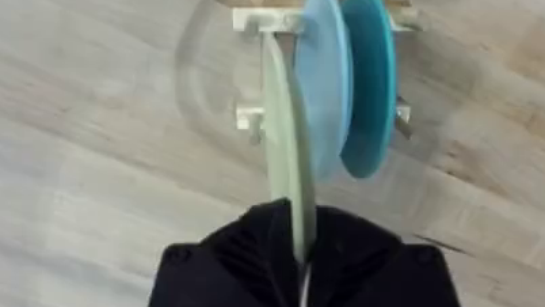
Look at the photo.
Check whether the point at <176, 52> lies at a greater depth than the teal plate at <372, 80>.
yes
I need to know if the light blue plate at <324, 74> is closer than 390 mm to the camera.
yes
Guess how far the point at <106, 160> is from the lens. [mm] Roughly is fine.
381
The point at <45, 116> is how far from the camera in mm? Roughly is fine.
370
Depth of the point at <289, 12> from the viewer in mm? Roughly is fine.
335
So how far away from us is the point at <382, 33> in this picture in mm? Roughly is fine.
251
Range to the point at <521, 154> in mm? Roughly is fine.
387
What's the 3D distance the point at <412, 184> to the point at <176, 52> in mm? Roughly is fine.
206
